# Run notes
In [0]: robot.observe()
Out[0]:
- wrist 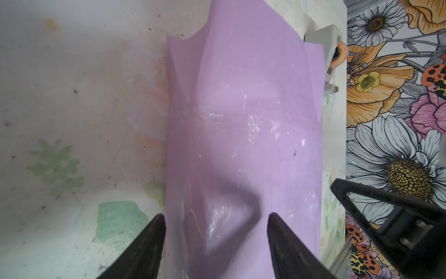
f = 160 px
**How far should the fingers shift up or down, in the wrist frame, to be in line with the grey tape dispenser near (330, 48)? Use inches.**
Up 3.6 in.

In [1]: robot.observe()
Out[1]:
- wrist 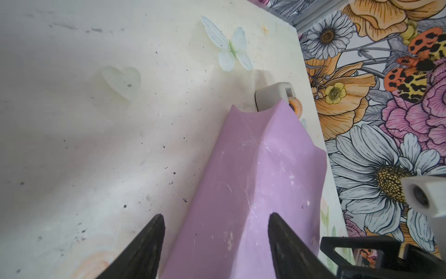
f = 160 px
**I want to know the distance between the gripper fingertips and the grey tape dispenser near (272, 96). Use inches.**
Approx. 8.8 in.

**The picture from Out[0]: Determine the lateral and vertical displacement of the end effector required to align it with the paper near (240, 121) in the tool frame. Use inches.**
Right 0.5 in, up 2.2 in.

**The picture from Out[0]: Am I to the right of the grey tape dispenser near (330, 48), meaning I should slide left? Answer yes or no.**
No.

